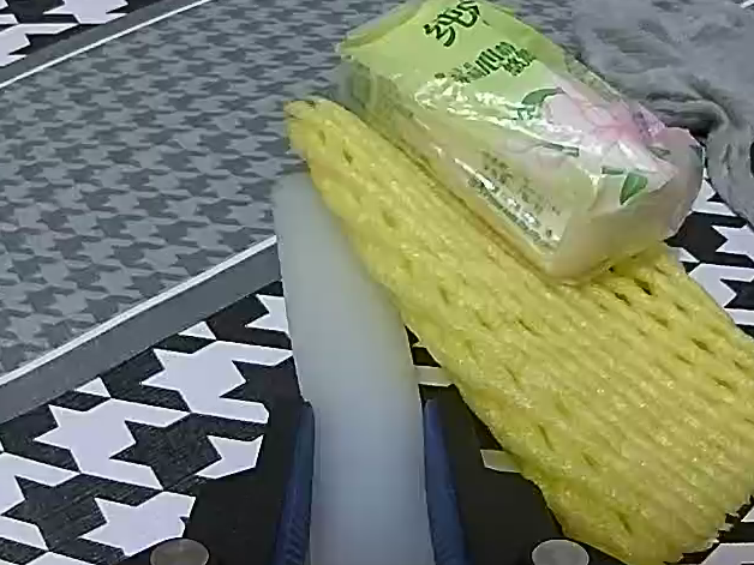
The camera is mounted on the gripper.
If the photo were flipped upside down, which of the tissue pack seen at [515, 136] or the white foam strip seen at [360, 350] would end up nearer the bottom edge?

the tissue pack

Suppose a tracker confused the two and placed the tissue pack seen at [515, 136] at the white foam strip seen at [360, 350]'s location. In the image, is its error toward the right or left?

left

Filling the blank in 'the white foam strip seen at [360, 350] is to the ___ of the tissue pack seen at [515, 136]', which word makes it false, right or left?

right

